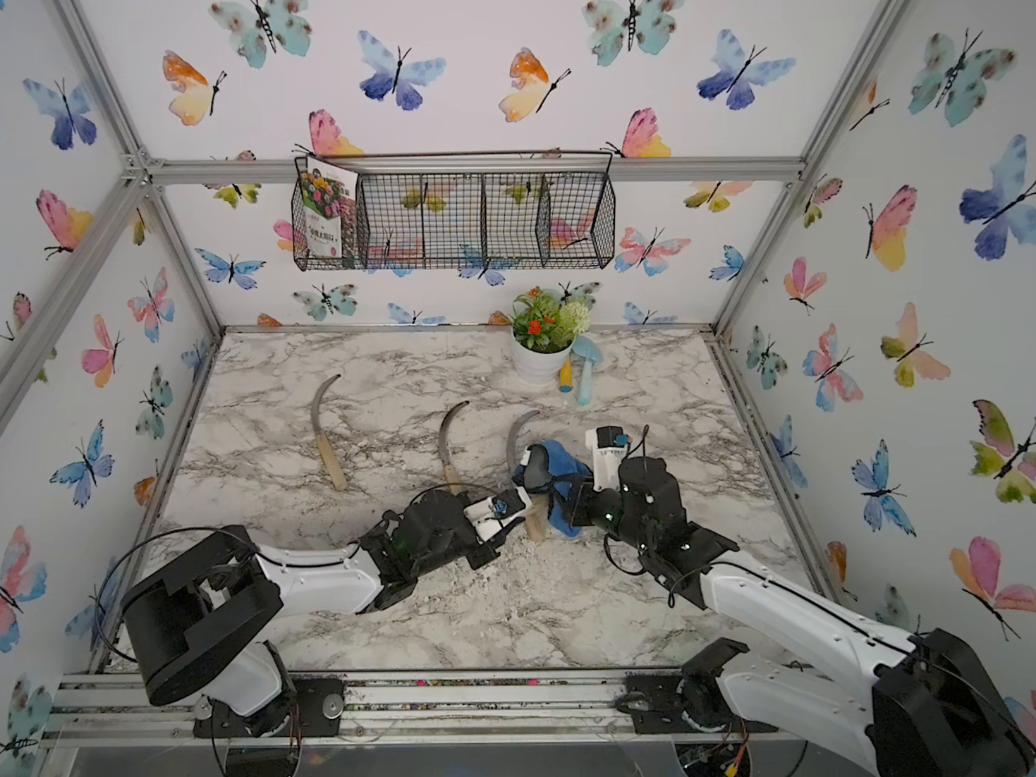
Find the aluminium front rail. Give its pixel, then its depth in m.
(97, 707), 0.760 m
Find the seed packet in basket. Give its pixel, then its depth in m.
(325, 189), 0.894 m
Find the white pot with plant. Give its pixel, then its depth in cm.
(544, 331), 102.7 cm
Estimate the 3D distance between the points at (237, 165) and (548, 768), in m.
1.067
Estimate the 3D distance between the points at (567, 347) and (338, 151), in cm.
56.2
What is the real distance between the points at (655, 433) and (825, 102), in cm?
63.0
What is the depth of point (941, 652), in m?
0.430
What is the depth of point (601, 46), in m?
0.825
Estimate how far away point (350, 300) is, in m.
1.219
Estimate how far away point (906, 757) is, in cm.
41.5
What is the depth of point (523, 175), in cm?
94.3
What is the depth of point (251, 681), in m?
0.583
